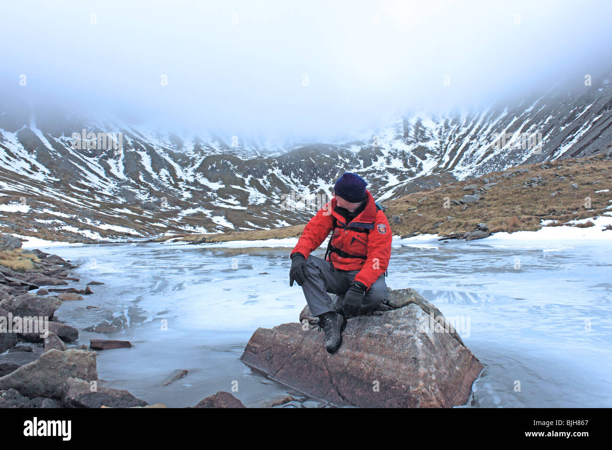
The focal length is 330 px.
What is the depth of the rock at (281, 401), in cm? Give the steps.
Edge pixels: (264, 404), (294, 398)
Real span ≈ 31.8 cm
Span in the image = √((294 - 264)² + (404 - 398)²) = 31 px
Distance = focal length · real span / span in the image = 330 · 31.8 / 31 = 338.5 cm
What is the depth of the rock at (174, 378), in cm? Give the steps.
Edge pixels: (164, 386), (187, 369)
Real span ≈ 35.8 cm
Span in the image = √((187 - 164)² + (386 - 369)²) = 29 px
Distance = focal length · real span / span in the image = 330 · 35.8 / 29 = 407.4 cm
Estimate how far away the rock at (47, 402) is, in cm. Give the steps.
Edge pixels: (31, 402), (61, 404)
Real span ≈ 29.5 cm
Span in the image = √((61 - 31)² + (404 - 402)²) = 30 px
Distance = focal length · real span / span in the image = 330 · 29.5 / 30 = 324.5 cm
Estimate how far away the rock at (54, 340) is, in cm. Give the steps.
Edge pixels: (44, 348), (67, 348)
Real span ≈ 33.5 cm
Span in the image = 67 - 44 = 23 px
Distance = focal length · real span / span in the image = 330 · 33.5 / 23 = 480.7 cm
